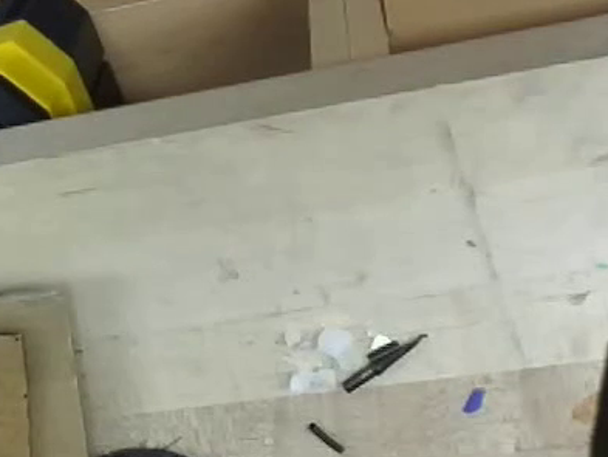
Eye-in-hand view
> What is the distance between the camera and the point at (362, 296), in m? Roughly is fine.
0.49 m
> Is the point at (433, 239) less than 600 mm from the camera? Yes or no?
yes
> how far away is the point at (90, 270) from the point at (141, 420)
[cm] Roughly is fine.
8 cm
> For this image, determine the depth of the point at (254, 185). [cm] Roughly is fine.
46 cm
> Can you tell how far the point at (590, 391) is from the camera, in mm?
515 mm
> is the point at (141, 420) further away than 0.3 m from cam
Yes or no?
yes
